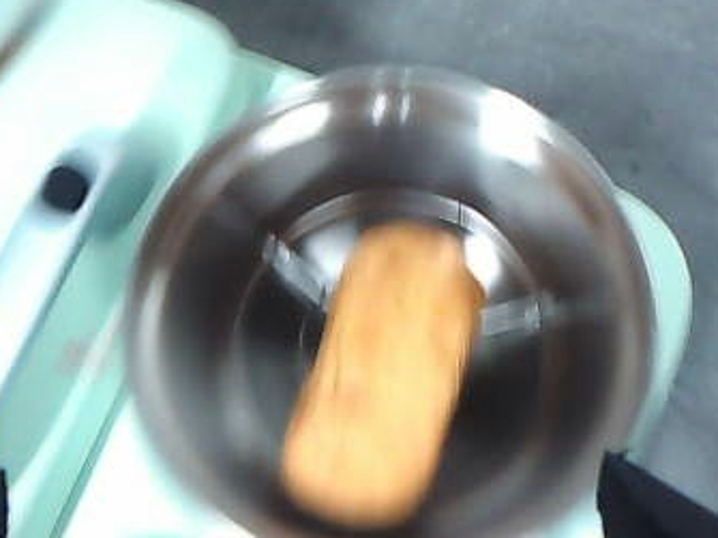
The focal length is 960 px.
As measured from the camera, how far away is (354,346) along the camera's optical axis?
0.28 m

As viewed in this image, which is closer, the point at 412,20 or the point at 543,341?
the point at 543,341

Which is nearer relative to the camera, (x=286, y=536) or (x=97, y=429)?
(x=286, y=536)

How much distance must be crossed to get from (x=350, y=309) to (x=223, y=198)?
2.00 inches

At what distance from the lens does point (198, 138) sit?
1.126 ft

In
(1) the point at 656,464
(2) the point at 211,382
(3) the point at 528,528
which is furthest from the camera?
(1) the point at 656,464

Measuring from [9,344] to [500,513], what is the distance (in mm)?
160

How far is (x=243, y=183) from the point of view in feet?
0.94

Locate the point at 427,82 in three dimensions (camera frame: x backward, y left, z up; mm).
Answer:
(-281, -20, 54)

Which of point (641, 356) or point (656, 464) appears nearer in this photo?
point (641, 356)

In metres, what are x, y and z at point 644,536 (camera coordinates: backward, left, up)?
(-0.108, -0.031, -0.029)

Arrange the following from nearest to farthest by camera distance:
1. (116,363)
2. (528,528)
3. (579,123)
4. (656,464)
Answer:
(528,528), (116,363), (656,464), (579,123)

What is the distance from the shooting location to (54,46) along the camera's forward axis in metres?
0.35

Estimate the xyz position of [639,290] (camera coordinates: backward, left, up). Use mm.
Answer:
(-270, -77, -6)

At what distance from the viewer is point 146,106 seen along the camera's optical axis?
1.134 ft

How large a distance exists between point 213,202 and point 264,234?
0.03m

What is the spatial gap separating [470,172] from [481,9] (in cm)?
18.5

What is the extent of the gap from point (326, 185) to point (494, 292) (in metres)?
0.06

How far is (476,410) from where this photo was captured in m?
0.30

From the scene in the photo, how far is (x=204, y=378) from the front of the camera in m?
0.30

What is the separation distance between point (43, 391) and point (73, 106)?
10.4 centimetres

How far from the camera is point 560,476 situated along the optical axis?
26.9 cm

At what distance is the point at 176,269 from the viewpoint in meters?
0.29
